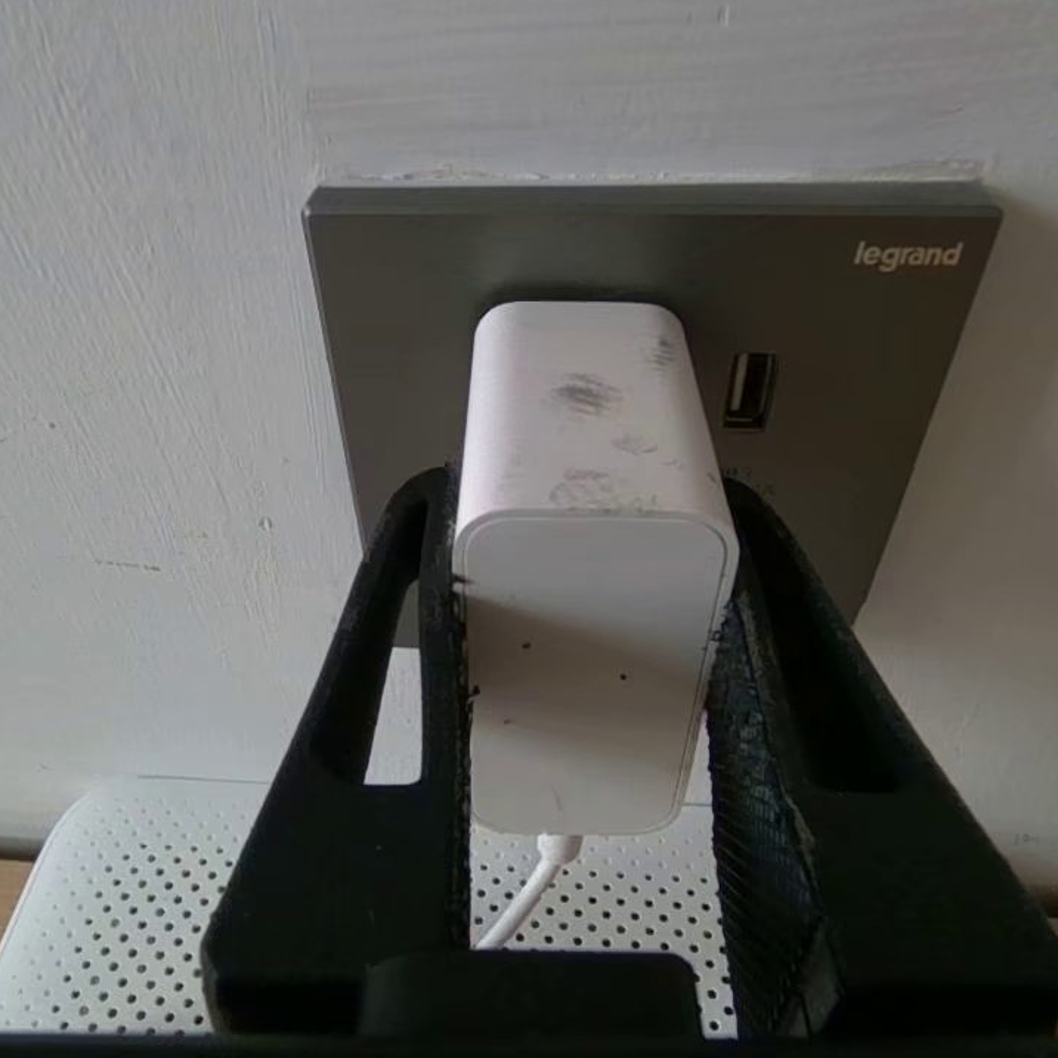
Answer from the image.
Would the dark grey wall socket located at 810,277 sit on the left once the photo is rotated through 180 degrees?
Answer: Yes.
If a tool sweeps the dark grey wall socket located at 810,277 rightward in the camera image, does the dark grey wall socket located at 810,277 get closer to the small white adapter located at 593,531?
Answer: No.
